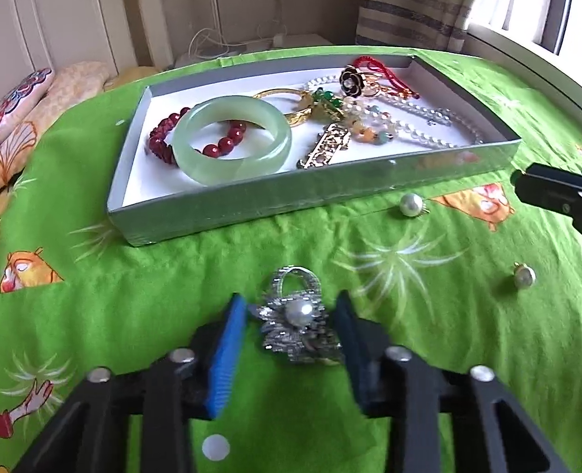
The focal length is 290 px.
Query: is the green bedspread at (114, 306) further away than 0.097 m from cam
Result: Yes.
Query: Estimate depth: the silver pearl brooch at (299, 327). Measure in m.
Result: 0.114 m.
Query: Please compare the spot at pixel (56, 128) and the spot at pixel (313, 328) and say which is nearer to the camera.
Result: The spot at pixel (313, 328).
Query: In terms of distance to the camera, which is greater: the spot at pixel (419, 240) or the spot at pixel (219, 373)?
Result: The spot at pixel (419, 240).
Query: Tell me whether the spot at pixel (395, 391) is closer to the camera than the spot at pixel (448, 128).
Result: Yes.
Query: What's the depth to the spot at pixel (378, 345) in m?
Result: 0.082 m.
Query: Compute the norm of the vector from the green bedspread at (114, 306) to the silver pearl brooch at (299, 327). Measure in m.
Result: 0.097 m.
